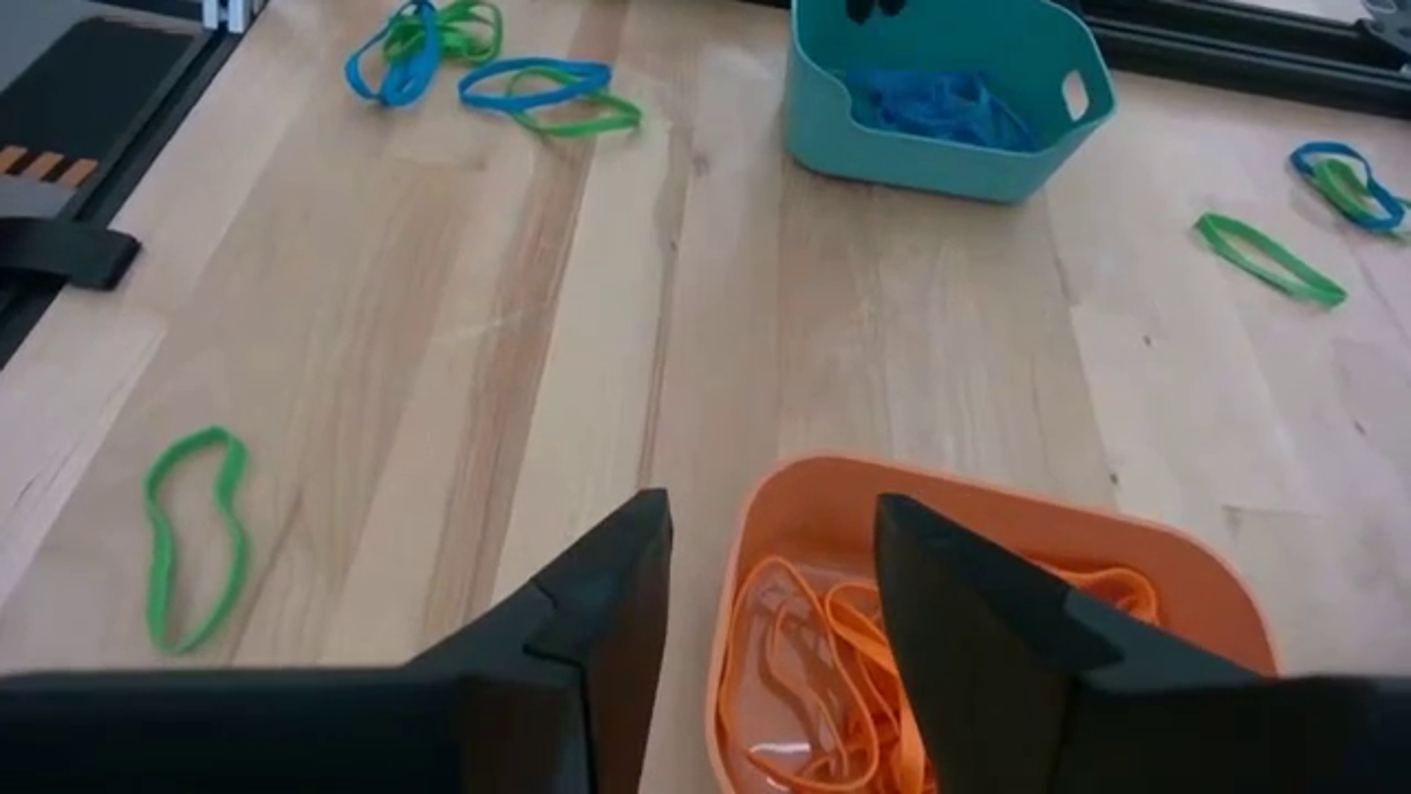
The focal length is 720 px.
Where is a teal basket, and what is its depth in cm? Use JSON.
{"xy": [1010, 40], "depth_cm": 38.2}
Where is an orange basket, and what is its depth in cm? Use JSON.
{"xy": [810, 510], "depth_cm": 22.4}
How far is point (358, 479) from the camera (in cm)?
24.5
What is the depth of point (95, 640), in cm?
20.9
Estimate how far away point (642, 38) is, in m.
0.403
